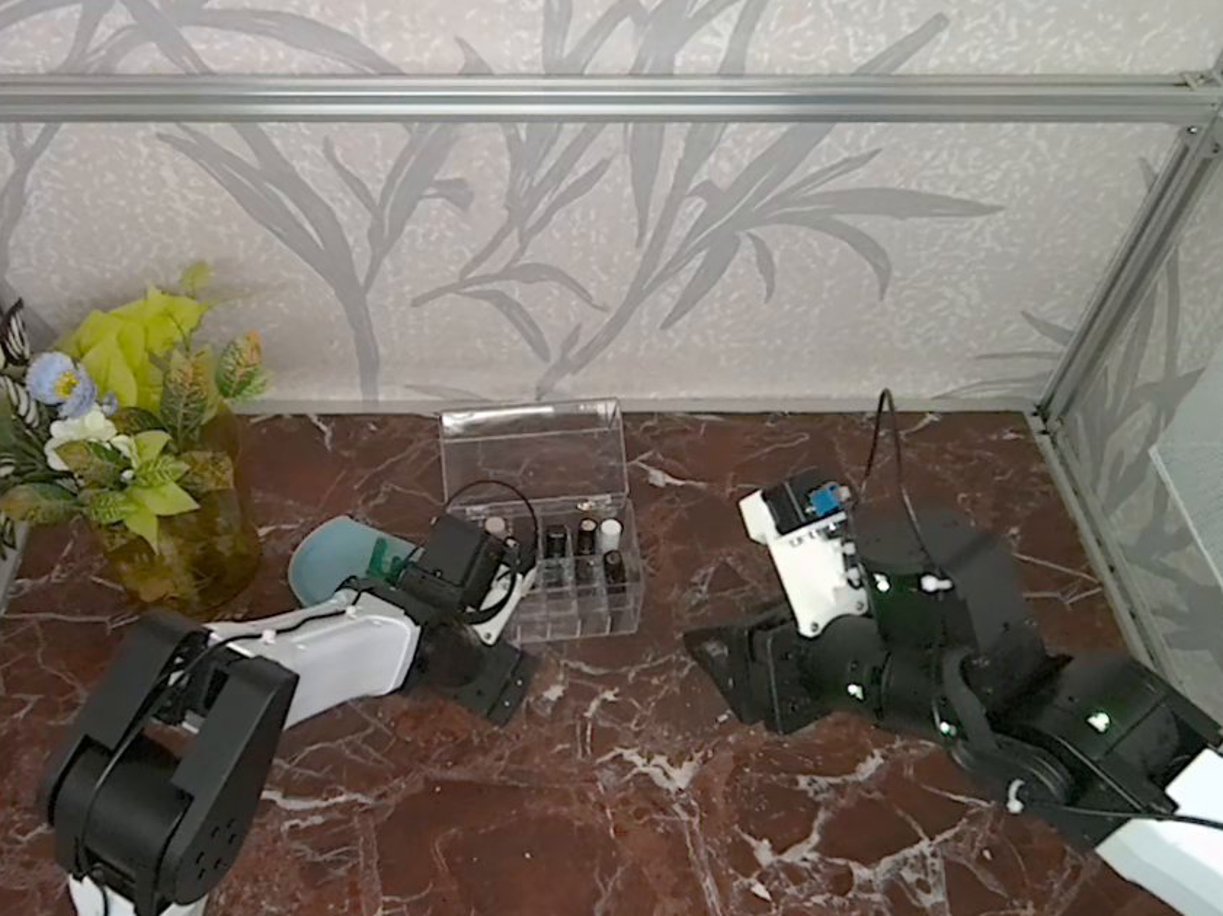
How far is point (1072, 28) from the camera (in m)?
0.940
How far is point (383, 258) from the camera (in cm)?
112.1
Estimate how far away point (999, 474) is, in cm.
117.8
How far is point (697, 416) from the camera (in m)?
1.224
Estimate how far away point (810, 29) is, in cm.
94.2
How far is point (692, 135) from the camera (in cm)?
102.2
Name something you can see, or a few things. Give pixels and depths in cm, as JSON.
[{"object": "clear acrylic lipstick organizer", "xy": [560, 465], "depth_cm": 118.3}, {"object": "artificial flowers in yellow vase", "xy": [121, 426], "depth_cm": 89.8}]
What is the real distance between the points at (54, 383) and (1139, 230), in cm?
104.2
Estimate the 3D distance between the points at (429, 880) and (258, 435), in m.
0.554
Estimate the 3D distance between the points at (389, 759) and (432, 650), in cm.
24.9
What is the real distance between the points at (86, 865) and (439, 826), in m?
0.413
